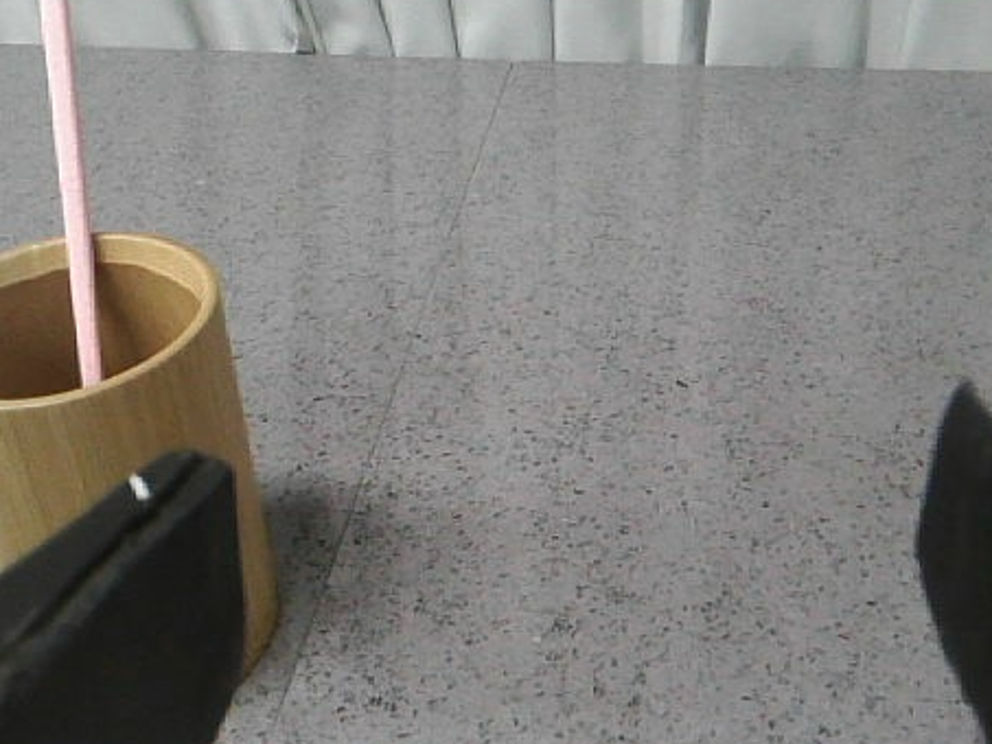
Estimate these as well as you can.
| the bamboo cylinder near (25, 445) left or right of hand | left |
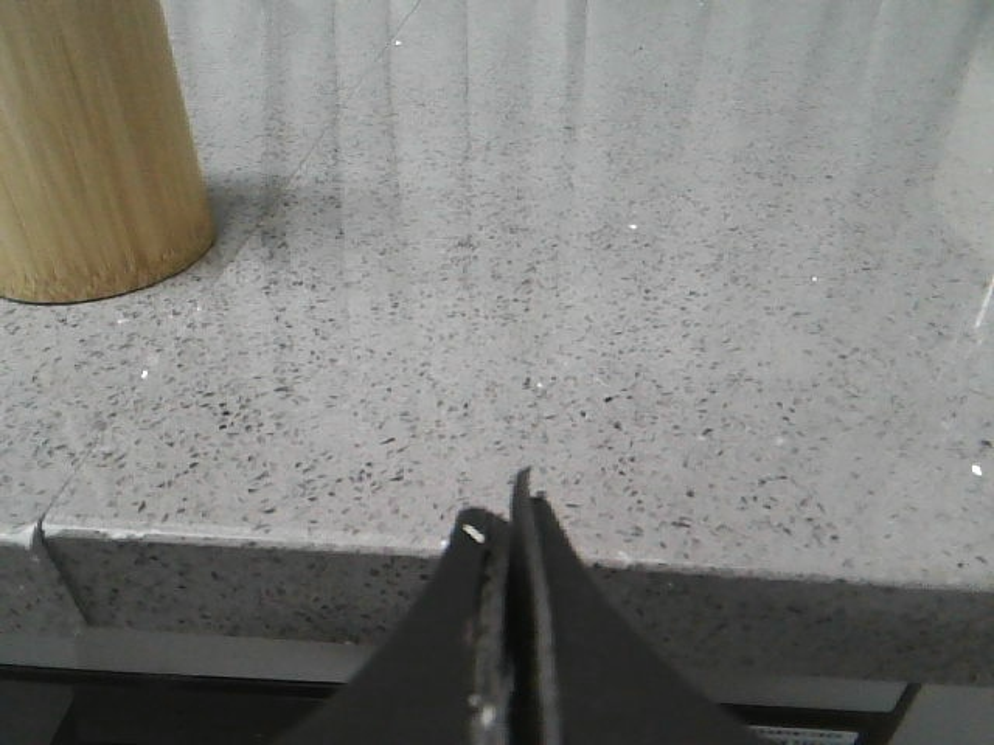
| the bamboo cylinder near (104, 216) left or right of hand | left |
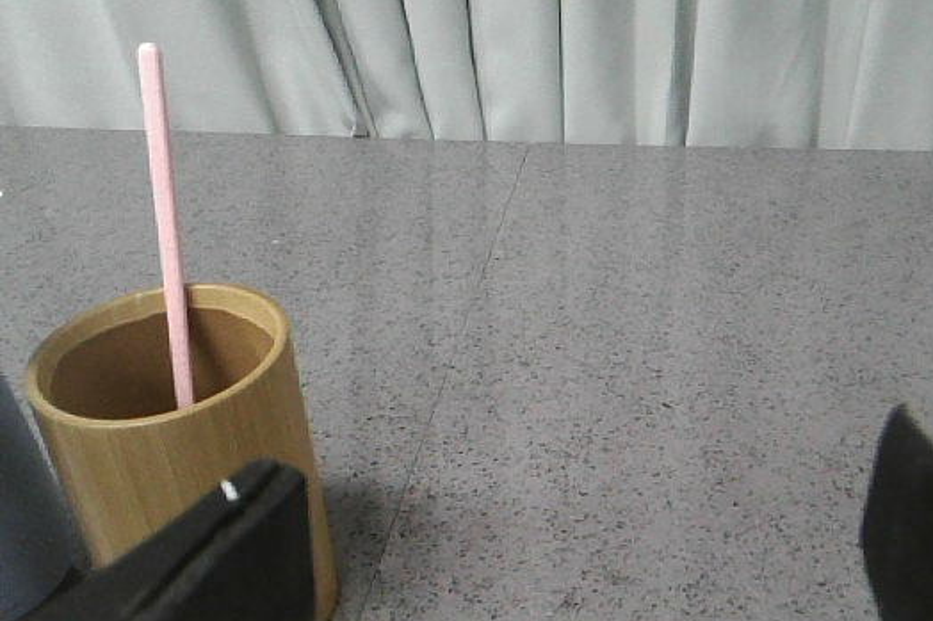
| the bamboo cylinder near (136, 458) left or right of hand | left |
